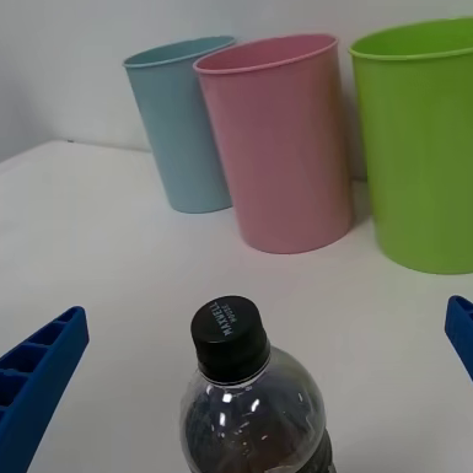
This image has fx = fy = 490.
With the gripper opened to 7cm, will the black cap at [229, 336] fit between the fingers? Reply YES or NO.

YES

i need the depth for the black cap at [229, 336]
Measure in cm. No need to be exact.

19cm

